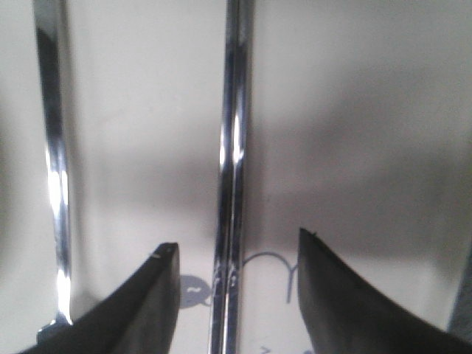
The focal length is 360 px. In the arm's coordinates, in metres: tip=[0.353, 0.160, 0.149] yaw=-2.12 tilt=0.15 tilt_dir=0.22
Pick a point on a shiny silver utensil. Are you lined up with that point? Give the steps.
Shiny silver utensil: pixel (226, 267)
Spot straight below the gripper: (250, 225)
Gap right in the picture ≈ -0.010 m
Gap up in the picture ≈ -0.018 m
Picture right, in the arm's axes = (cos(yaw), sin(yaw)) = (cos(-2.12), sin(-2.12)) = (-0.522, -0.853)
Picture up, in the arm's axes = (-sin(yaw), cos(yaw)) = (0.853, -0.522)
Move = gap right × picture right + gap up × picture up = -0.010 × (-0.522, -0.853) + (-0.018) × (0.853, -0.522) = (-0.010, 0.018) m
New position = tip + move = (0.353, 0.160) + (-0.010, 0.018) = (0.343, 0.178) m
Distance to move = √((-0.010)² + 0.018²) = 0.021 m
Lined up (within 0.02 m)? 0.021 ≥ 0.02, so no
